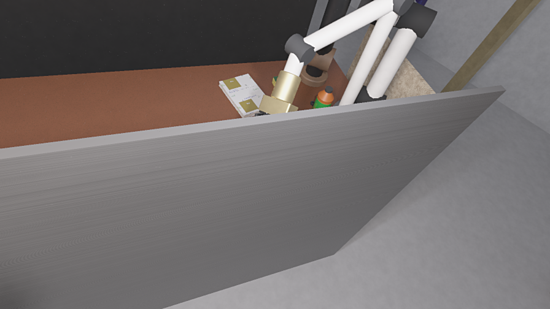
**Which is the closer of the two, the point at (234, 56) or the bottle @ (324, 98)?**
It looks like the bottle @ (324, 98) is nearer.

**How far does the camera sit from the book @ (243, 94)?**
The book @ (243, 94) sits about 1.26 m away.

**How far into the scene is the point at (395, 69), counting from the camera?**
That's 1.11 m.

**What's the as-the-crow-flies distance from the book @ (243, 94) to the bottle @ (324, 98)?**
My estimate is 0.32 m.

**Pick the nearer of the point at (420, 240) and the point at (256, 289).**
The point at (256, 289) is closer.

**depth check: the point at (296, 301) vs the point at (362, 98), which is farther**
The point at (296, 301) is further away.

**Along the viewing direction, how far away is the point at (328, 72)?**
I'd say 1.48 m.

